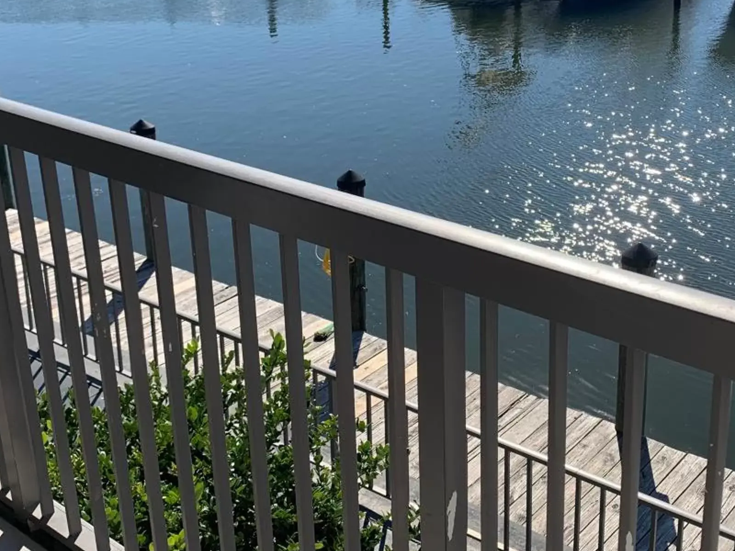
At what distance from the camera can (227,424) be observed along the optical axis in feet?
10.4

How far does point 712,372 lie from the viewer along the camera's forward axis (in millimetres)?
953

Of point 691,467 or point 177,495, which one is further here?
point 691,467

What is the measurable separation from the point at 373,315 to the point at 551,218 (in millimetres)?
3103

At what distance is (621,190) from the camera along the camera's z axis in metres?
11.7

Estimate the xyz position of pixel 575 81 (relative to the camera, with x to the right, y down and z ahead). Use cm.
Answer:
(335, -311, 1674)

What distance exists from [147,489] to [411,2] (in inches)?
883

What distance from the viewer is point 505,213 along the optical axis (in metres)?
11.2

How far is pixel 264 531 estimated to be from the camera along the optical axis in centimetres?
166

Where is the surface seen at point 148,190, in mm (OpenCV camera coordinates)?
(-306, -120, 1502)

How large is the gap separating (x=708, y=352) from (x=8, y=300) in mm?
1474

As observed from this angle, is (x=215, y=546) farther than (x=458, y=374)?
Yes

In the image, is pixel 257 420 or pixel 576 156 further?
pixel 576 156

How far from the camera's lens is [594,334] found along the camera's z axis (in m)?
1.00

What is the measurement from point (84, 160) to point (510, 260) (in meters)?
0.79

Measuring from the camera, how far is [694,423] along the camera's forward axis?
24.1 ft

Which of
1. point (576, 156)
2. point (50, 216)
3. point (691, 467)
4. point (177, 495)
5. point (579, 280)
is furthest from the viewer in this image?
point (576, 156)

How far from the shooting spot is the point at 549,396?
3.73 ft

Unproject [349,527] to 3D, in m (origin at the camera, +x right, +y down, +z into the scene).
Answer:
(-0.02, 0.36, 1.56)

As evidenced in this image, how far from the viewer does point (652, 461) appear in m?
5.57

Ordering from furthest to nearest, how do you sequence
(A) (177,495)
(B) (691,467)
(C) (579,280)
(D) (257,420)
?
(B) (691,467)
(A) (177,495)
(D) (257,420)
(C) (579,280)

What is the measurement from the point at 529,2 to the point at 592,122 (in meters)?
9.54

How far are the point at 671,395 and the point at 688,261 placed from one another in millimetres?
2631
